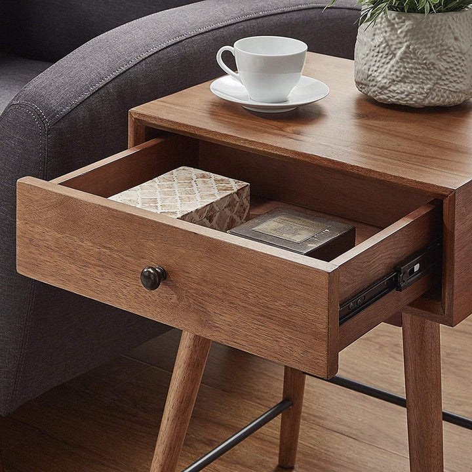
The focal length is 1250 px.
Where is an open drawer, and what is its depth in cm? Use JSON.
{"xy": [214, 259], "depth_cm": 130.2}
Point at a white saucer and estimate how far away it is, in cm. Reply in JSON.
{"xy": [294, 100], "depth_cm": 157.7}
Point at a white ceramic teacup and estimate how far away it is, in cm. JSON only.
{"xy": [267, 65], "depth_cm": 153.3}
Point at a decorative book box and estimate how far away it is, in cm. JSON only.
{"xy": [193, 197], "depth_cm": 148.6}
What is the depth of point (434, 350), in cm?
159.2
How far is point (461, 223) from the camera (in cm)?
138.6
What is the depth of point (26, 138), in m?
1.64
